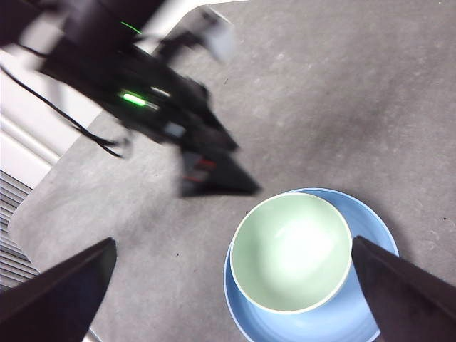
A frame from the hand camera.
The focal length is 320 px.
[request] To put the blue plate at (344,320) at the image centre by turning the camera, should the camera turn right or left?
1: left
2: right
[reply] 2
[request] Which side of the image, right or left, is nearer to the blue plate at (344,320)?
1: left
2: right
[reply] 2
